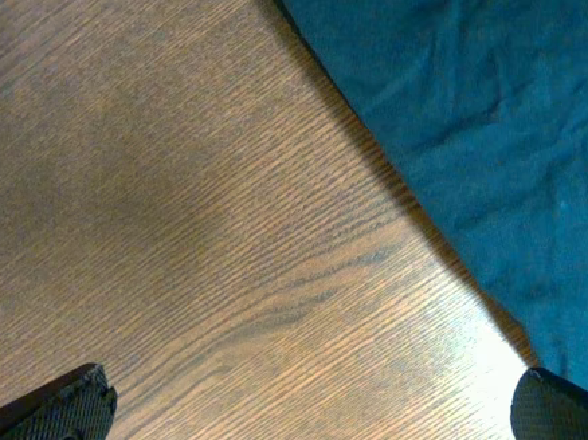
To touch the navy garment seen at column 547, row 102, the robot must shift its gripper 10cm to the right, 4cm up and 12cm forward.
